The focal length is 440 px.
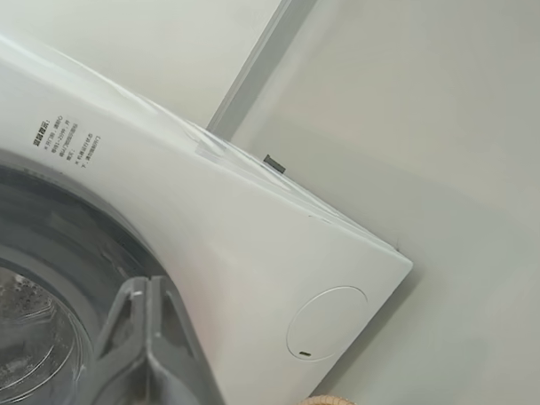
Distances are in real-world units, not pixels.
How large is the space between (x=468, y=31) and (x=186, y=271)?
533mm

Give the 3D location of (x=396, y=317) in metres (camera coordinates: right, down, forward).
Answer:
(0.159, 0.147, 0.591)

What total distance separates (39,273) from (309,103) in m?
0.703

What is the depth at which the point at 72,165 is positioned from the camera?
1.146ft

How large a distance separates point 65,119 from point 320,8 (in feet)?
2.777

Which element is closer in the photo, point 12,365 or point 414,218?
point 12,365

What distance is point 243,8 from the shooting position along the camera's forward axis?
0.942 m

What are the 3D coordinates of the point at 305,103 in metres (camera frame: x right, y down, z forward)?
(0.065, -0.193, 0.963)

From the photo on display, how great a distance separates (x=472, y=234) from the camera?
0.572m

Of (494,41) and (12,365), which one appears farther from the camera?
(494,41)

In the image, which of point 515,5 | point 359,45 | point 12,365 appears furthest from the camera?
point 359,45

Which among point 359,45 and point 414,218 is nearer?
point 414,218

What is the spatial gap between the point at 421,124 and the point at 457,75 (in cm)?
7.4

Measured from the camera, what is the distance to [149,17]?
0.859 metres

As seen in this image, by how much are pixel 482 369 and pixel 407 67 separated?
0.475 meters

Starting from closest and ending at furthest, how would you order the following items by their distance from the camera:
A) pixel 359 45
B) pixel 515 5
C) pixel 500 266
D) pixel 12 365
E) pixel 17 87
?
pixel 17 87 < pixel 12 365 < pixel 500 266 < pixel 515 5 < pixel 359 45

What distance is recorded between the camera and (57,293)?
0.372 m

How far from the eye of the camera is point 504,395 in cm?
46.3

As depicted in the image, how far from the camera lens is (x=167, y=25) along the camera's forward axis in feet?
2.887

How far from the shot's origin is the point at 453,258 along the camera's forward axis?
574mm

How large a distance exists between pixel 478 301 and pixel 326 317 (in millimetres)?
159

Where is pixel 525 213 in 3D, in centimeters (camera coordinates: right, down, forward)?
(26.5, 1.6, 53.7)

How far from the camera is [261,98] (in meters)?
1.033
